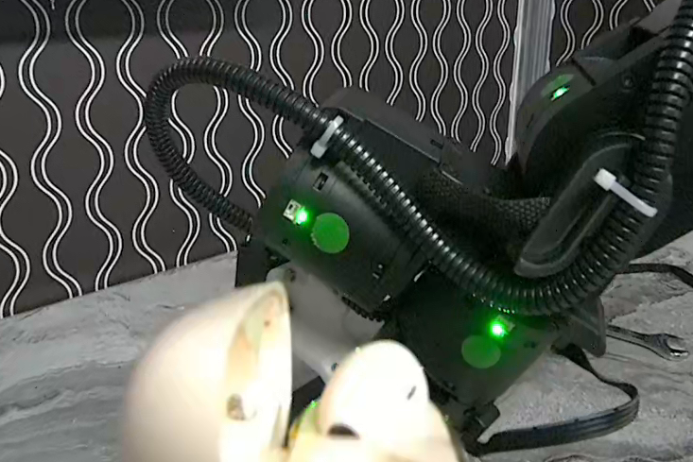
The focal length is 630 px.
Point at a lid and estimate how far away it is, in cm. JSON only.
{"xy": [203, 428], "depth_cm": 7.0}
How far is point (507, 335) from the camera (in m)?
0.231
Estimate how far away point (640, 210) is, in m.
0.198
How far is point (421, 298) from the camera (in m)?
0.241
